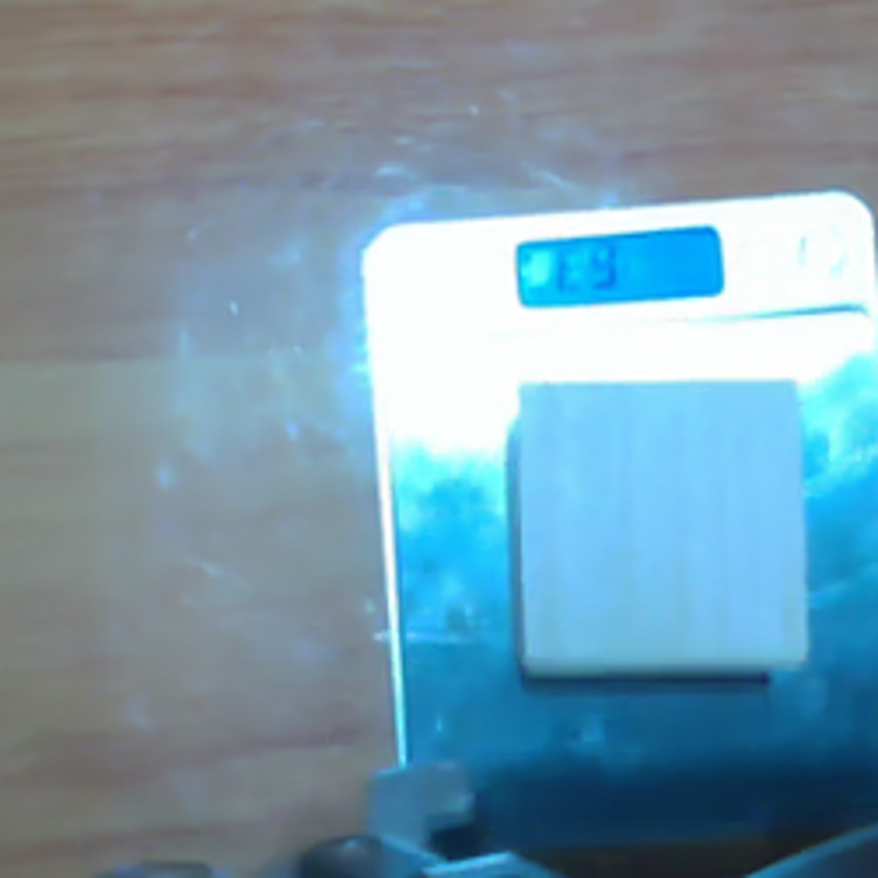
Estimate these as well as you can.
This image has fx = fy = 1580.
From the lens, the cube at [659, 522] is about 26.9 cm away.
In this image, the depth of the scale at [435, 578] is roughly 32.4 cm.
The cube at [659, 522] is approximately 4.9 cm in width.
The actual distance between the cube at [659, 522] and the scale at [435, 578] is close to 6.7 cm.
